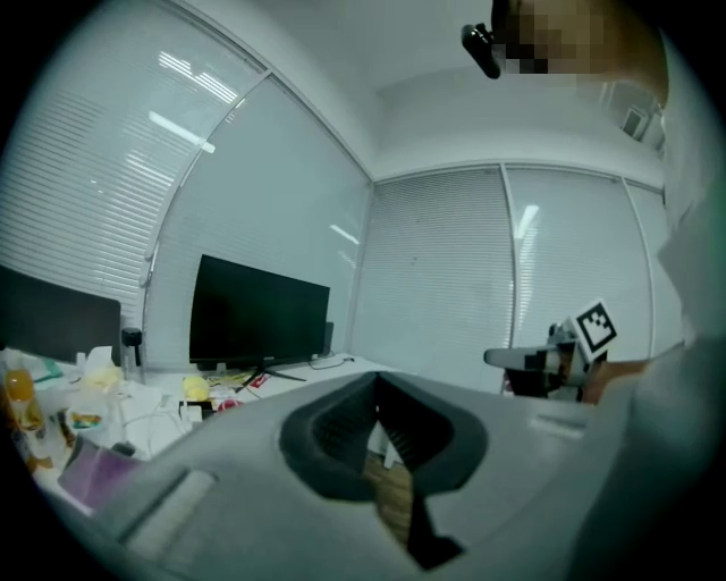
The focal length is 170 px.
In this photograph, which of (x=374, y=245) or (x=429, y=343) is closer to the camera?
(x=429, y=343)

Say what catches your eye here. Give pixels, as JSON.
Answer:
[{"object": "point", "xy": [377, 380]}]

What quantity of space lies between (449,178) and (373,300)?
1278mm

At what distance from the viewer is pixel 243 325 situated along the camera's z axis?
25.71 inches

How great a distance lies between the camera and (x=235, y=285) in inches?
24.51

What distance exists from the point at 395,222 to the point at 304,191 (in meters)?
0.800

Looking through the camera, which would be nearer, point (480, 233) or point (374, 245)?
point (480, 233)

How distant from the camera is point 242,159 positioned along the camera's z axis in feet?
2.143

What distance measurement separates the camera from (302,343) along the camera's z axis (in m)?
0.932

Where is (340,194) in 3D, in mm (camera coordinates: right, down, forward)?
(-227, -813, 1342)

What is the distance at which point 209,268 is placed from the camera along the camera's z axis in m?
0.527

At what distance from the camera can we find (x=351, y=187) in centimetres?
143.9

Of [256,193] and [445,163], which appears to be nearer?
[256,193]

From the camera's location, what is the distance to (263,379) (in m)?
0.696

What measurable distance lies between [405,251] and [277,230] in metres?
0.968

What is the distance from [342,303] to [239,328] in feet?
2.990

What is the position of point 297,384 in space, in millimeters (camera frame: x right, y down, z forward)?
(-344, 467, 749)

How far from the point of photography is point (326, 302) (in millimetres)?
1089
